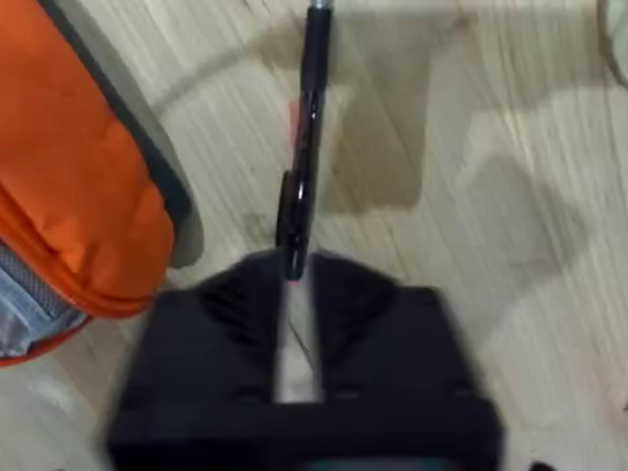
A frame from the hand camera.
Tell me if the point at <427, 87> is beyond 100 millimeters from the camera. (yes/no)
yes

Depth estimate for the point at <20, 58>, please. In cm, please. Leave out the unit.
15.8

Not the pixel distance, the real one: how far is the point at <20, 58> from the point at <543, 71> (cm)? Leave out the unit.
20.8

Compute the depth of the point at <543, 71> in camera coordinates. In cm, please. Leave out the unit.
21.2

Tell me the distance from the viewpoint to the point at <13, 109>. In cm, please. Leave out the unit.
14.7

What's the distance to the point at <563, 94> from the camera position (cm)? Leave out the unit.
21.5

